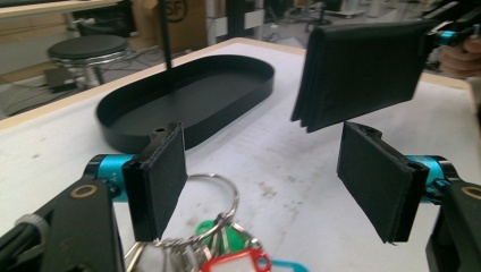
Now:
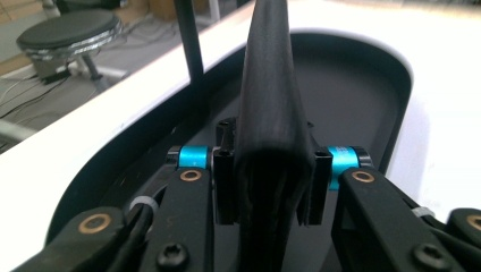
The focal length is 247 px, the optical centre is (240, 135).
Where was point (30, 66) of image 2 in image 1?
[41, 76]
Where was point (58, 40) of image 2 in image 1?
[78, 53]
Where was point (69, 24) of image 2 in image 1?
[88, 43]
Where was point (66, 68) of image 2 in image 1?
[74, 81]
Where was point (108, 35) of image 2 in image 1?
[118, 55]
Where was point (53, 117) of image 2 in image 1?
hidden
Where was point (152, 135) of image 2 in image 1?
[139, 92]
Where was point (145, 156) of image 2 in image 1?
[134, 101]
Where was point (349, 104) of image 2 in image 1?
[245, 91]
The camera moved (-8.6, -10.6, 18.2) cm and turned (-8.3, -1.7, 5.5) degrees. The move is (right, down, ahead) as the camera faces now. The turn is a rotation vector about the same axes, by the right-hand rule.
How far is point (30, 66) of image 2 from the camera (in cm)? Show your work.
Same point in image 1: (41, 76)
Lens distortion: small
Corrected for the turn = (41, 76) rotated by (8.3, 1.7, -5.5) degrees = (39, 58)
Disparity in x = 39 - 30 = 9 px, too small to triangulate
Depth by eye: about 182.2 cm
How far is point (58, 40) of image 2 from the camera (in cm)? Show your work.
Same point in image 1: (78, 53)
Lens distortion: small
Corrected for the turn = (78, 53) rotated by (8.3, 1.7, -5.5) degrees = (71, 30)
Disparity in x = 71 - 58 = 13 px
Pixels from centre = 71 - 240 = -169 px
Depth = (focal length * move right - pixels from centre * move ahead) / disparity = (247 * (-8.6) - (-169) * 18.2) / 13 = (-2124.2 - (-3075.8)) / 13 = 951.6 / 13 = 73.2 cm
